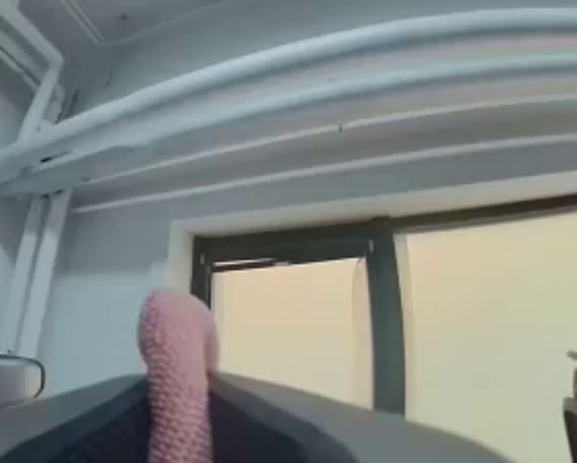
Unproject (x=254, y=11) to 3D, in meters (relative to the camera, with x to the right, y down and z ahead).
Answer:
(-0.117, -1.260, 1.563)

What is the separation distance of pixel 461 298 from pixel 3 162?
2.206 meters

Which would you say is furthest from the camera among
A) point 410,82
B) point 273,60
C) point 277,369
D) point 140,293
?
point 277,369

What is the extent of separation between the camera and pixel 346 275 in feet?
4.856

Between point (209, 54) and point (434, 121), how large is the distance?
1147 mm

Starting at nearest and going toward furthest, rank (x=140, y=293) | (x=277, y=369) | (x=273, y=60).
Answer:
(x=273, y=60) → (x=140, y=293) → (x=277, y=369)

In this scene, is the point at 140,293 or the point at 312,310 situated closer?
the point at 140,293

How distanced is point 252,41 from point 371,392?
5.730 feet

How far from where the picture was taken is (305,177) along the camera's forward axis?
1312 millimetres

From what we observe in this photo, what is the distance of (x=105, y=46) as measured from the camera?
64.54 inches

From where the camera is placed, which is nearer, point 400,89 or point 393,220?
point 400,89

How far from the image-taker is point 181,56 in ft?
5.054

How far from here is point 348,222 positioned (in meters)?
1.489

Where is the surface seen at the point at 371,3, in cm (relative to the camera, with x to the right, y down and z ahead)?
(49.6, -113.7, 142.6)

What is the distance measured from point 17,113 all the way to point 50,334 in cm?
146.9

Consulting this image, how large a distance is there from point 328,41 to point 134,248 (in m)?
1.175

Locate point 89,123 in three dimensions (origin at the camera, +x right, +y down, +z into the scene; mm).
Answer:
(-706, -405, 923)

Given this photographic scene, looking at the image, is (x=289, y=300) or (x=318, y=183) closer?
(x=318, y=183)

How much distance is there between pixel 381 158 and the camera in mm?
1282

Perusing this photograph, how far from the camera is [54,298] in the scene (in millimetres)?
1317

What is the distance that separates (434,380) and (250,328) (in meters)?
0.839

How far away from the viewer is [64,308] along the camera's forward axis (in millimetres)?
1286

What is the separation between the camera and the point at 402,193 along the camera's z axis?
1.221 m
